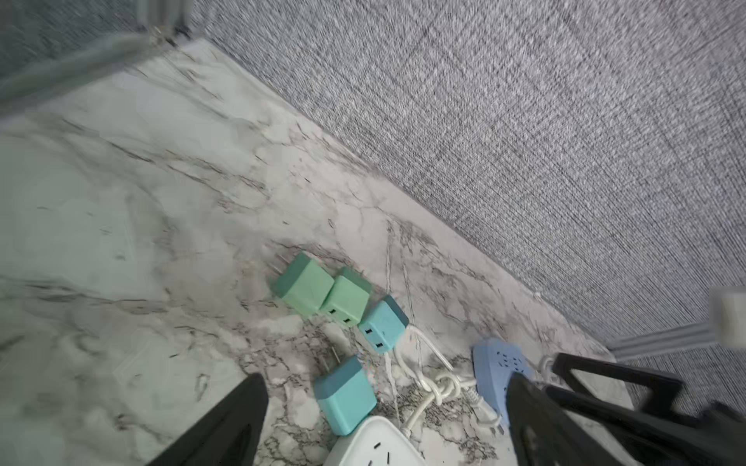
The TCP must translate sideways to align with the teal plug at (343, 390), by 3.2 cm to the left.
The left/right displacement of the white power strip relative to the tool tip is 0.4 cm to the left.
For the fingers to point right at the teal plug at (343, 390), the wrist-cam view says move down.
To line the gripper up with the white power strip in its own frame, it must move 14.5 cm down.
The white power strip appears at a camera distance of 20.8 cm.
